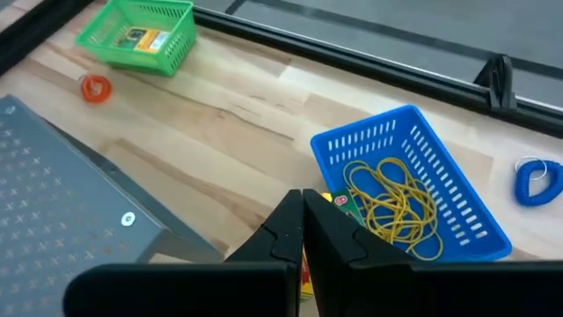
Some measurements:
The surface at x=120, y=243: more than 0.4 meters from the lens or not?
Nope.
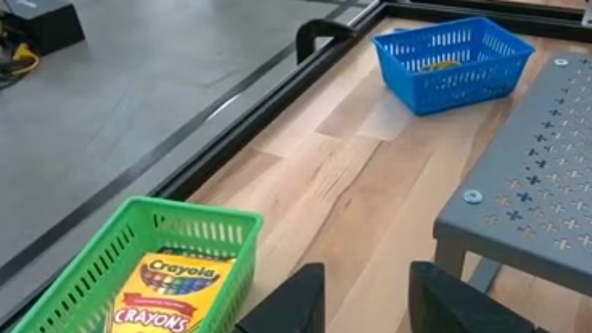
The surface at x=320, y=5: more than 2.2 meters from the lens or not?
Yep.
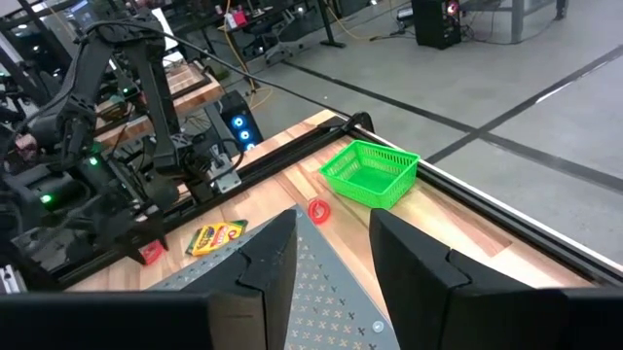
The surface at x=490, y=172: more than 0.7 meters from the lens or not?
Yep.
